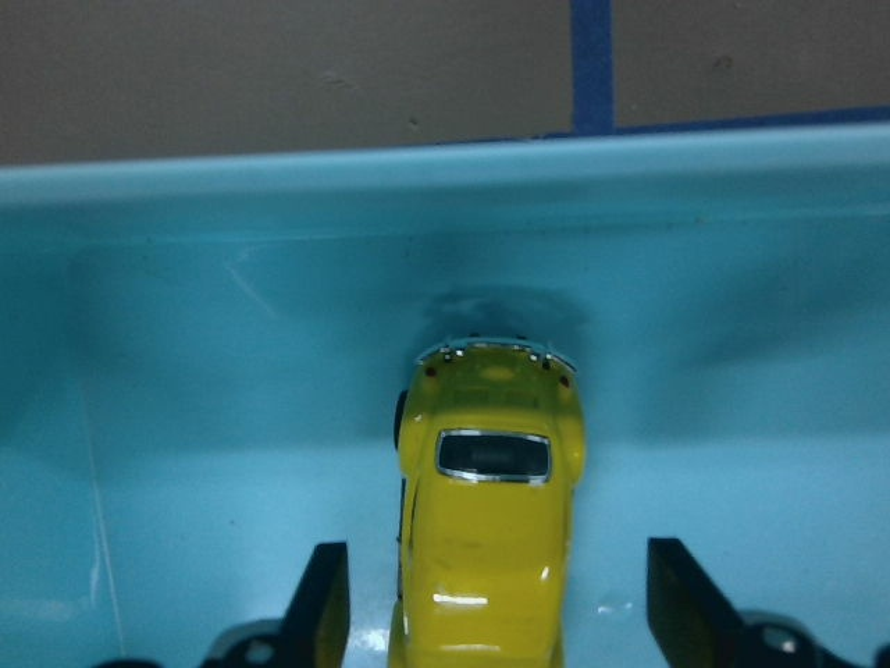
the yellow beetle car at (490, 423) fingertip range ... 4 cm.
